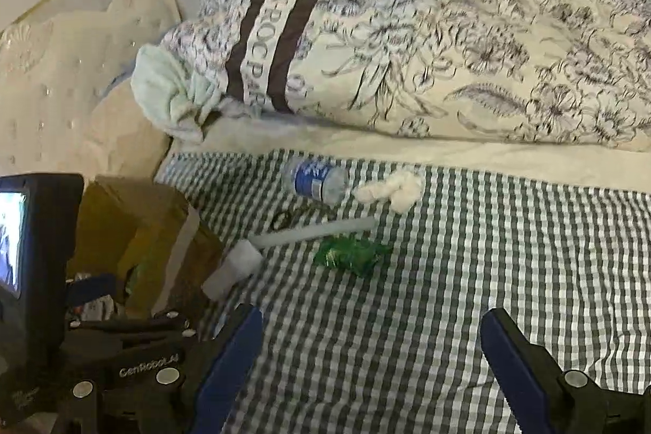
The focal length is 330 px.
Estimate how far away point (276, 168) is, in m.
0.561
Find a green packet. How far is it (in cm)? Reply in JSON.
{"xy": [350, 254], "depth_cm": 41.8}
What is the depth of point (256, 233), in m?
0.486
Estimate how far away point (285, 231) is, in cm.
47.0
